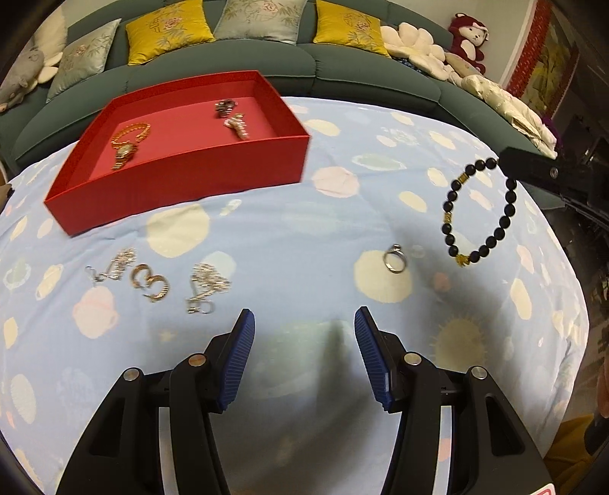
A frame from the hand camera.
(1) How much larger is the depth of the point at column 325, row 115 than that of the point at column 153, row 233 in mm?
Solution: 146
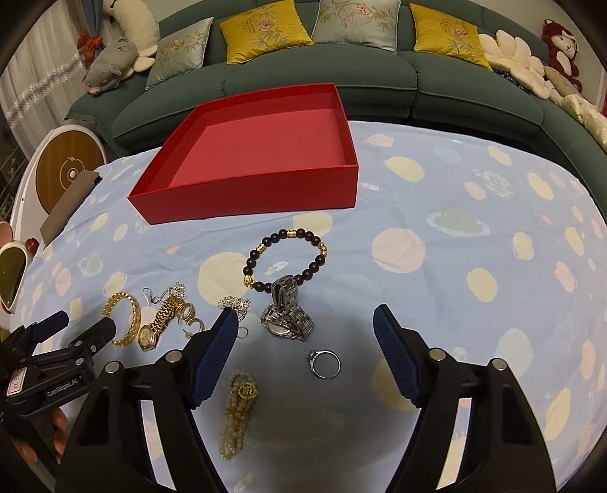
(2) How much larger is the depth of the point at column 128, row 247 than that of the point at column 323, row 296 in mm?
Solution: 55
